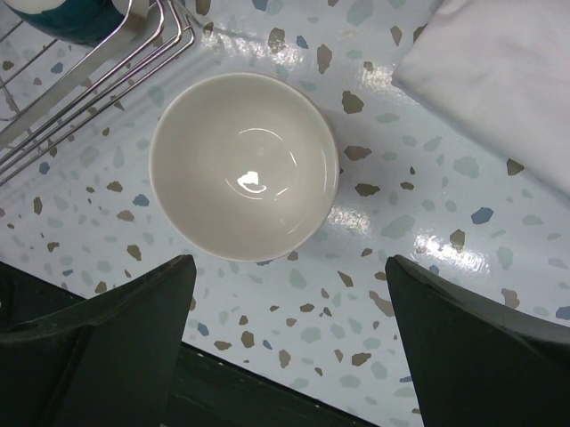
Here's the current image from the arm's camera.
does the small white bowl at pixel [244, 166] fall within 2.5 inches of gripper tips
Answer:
No
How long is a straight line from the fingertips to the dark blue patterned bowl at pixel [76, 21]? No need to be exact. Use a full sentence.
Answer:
The distance from the fingertips to the dark blue patterned bowl at pixel [76, 21] is 24 centimetres.
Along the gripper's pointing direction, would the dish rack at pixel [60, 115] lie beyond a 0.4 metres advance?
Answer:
No
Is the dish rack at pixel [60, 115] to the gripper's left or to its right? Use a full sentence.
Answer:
To reach the dish rack at pixel [60, 115], the hand has to go left.
